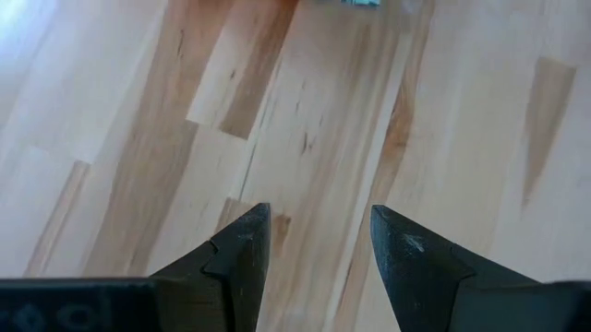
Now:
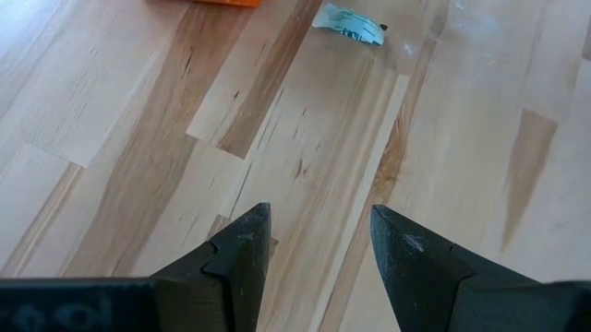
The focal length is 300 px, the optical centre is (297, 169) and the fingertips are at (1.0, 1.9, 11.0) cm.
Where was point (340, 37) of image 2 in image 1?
[334, 2]
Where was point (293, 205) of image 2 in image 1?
[302, 181]
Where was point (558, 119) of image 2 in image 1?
[576, 65]
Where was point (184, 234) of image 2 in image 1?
[196, 221]
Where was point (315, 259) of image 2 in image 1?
[330, 233]
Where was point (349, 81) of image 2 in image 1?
[348, 47]
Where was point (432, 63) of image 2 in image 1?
[434, 18]
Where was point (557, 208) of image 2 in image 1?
[580, 160]
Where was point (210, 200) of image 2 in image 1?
[217, 185]
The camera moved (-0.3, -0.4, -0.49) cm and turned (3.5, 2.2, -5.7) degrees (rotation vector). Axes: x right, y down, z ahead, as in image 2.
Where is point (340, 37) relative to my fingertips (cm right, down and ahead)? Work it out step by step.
In image 1: (334, 2)
Lens distortion: small
Without the rotation = (334, 2) rotated by (-3.5, -2.2, 5.7) degrees = (336, 30)
Shift in y = 30 − 37 = -7 px, too small to triangulate
Depth ≈ 22.7 cm
Right of the camera = (x − centre x) × depth / focal length = (340 − 297) × 22.7 / 300 = 3.3 cm
Down from the camera = (y − centre y) × depth / focal length = (37 − 169) × 22.7 / 300 = -10.0 cm
Offset = (right, down, depth) − fingertips = (3.3, -10.0, 22.7) − (1.0, 1.9, 11.0) = (2.3, -11.9, 11.7) cm
Would closing now pinch that exact spot? no
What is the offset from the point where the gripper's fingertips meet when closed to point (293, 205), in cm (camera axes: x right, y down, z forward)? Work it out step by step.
In image 1: (302, 181)
Lens distortion: small
Without the rotation = (302, 181) rotated by (-3.5, -2.2, 5.7) degrees = (288, 199)
Shift in y = 199 − 205 = -6 px, too small to triangulate
Depth ≈ 19.8 cm
Right of the camera = (x − centre x) × depth / focal length = (293 − 297) × 19.8 / 300 = -0.3 cm
Down from the camera = (y − centre y) × depth / focal length = (205 − 169) × 19.8 / 300 = 2.4 cm
Offset = (right, down, depth) − fingertips = (-0.3, 2.4, 19.8) − (1.0, 1.9, 11.0) = (-1.3, 0.5, 8.8) cm
Would closing now pinch that exact spot? no
